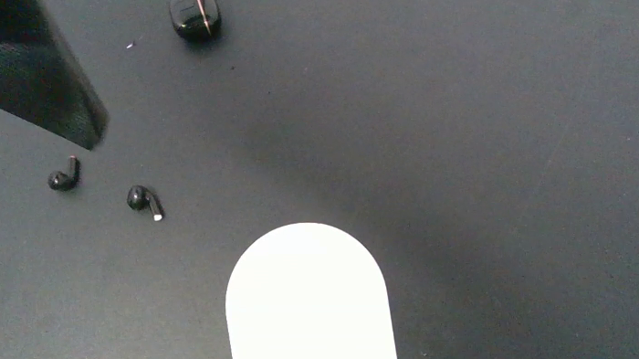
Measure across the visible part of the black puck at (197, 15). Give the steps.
True span ≈ 4.4 cm
Endpoints: (172, 20), (219, 11)
Apparent span = √((219 − 172)² + (20 − 11)²) = 48 px
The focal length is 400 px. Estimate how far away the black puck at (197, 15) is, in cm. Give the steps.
Distance from the camera = focal length × true span ÷ apparent span = 400 × 4.4 ÷ 48 = 36.7 cm
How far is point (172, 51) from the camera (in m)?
0.361
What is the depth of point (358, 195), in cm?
28.6
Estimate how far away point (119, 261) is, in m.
0.276
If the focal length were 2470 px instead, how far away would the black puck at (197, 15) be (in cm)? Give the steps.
Distance from the camera = focal length × true span ÷ apparent span = 2470 × 4.4 ÷ 48 = 226.4 cm
